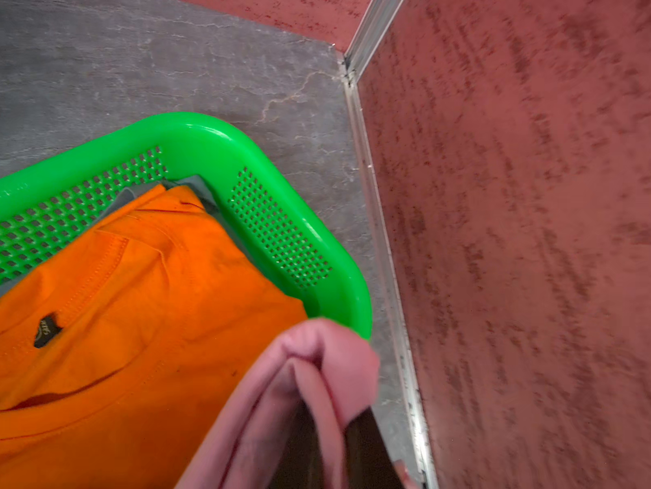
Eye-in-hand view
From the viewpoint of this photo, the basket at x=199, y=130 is 254 millimeters away.
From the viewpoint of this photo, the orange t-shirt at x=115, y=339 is 232 millimeters away.
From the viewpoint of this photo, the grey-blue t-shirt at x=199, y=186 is 292 millimeters away.
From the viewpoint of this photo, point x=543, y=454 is 259 millimeters away.
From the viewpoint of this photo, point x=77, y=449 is 204 millimeters away.
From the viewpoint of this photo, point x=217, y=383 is 239 millimeters away.
